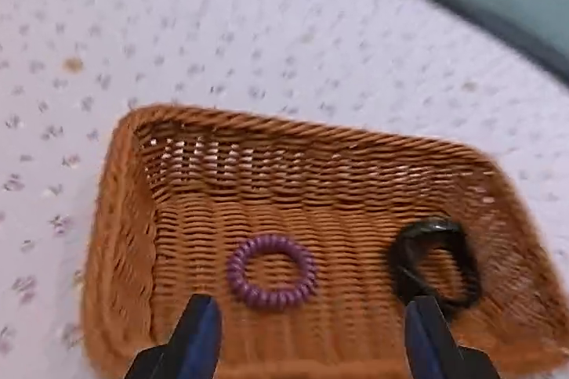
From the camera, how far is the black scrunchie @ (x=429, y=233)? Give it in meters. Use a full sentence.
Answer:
In camera coordinates, the black scrunchie @ (x=429, y=233) has a depth of 0.308 m.
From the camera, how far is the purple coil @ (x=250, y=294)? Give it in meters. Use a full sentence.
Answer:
In camera coordinates, the purple coil @ (x=250, y=294) has a depth of 0.269 m.
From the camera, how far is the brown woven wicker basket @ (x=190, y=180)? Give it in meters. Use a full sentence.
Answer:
In camera coordinates, the brown woven wicker basket @ (x=190, y=180) has a depth of 0.324 m.
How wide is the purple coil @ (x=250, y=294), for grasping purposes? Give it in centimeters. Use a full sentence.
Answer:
The real width of the purple coil @ (x=250, y=294) is roughly 5.4 cm.
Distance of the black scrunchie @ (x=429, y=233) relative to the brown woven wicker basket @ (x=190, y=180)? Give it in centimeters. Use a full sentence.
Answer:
The estimated distance from the black scrunchie @ (x=429, y=233) to the brown woven wicker basket @ (x=190, y=180) is 16.4 cm.
